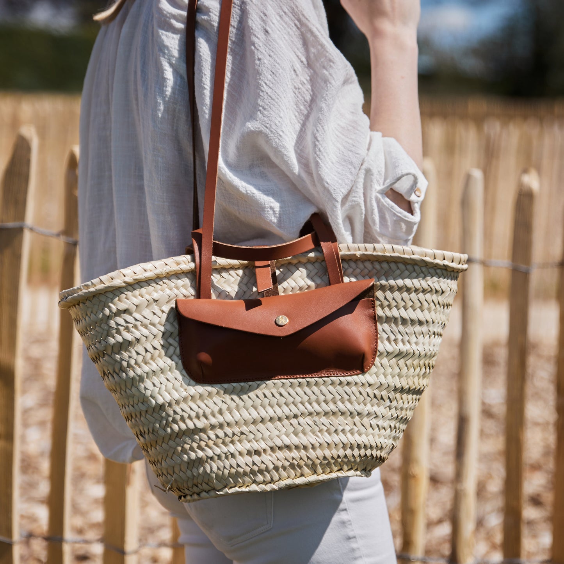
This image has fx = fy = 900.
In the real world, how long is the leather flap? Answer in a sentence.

It measures roughly 200 millimeters.

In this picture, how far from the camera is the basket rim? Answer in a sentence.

It's 933 millimeters away.

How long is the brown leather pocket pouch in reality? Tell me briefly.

202 millimeters or so.

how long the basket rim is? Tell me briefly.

426 millimeters end to end.

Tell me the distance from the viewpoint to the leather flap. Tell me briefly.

919 millimeters, roughly.

